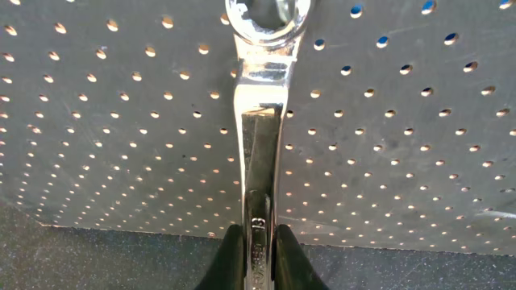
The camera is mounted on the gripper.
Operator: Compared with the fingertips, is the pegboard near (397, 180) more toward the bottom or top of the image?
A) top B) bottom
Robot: A
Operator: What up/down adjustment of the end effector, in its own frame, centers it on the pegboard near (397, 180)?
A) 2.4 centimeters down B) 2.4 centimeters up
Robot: A
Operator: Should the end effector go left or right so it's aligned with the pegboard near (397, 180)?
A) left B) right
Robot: B
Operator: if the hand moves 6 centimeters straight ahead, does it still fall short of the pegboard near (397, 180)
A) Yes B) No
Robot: A
